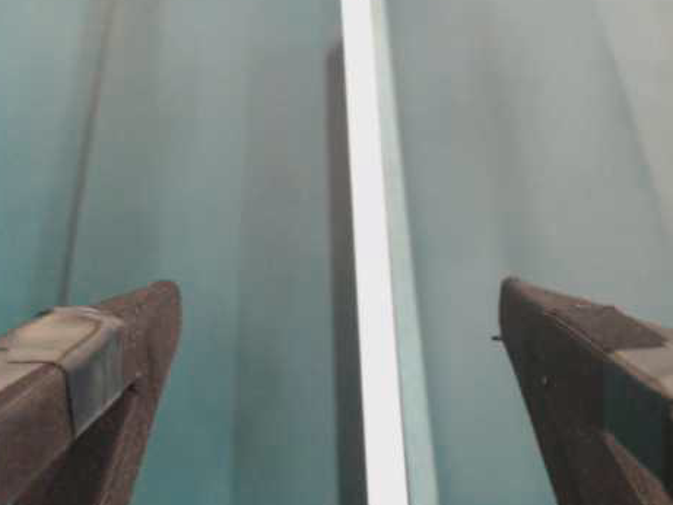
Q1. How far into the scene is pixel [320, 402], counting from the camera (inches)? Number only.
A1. 17.4

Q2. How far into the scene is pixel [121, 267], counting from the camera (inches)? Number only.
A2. 19.9

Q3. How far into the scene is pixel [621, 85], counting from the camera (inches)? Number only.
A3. 22.2

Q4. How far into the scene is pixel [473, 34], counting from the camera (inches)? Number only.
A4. 23.6

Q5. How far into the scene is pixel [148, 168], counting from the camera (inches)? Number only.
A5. 21.6

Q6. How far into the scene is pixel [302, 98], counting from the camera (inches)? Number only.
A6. 22.6

